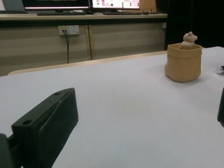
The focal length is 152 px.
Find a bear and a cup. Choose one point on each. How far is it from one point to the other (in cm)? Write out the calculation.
Bear: pixel (188, 39), depth ≈ 35.6 cm
Cup: pixel (183, 64), depth ≈ 33.2 cm
Difference across the image ≈ 6.6 cm
Depth difference = 35.6 − 33.2 = 2.4 cm
Distance = √(difference across the image² + depth difference²) = √(6.6² + 2.4²) = 7.0 cm
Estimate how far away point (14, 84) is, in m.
0.33
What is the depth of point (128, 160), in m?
0.17
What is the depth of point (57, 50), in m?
1.38
